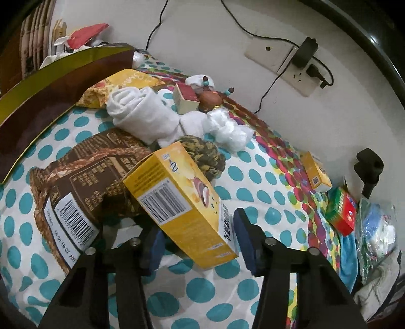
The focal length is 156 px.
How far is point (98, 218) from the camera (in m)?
0.080
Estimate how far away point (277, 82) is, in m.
0.276
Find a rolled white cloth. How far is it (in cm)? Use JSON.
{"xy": [144, 113], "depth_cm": 13.4}
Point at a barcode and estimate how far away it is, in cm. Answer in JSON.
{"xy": [177, 200], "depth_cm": 8.4}
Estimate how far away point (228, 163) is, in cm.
21.2
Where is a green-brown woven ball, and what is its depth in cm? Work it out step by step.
Pixel: (202, 151)
Edges: (186, 135), (222, 173)
Apparent span = √((222 − 186)² + (173 − 135)²) = 52 px
Physical span ≈ 5.0 cm
Distance = focal length × physical span / apparent span = 156 × 5.0 / 52 = 15.0 cm
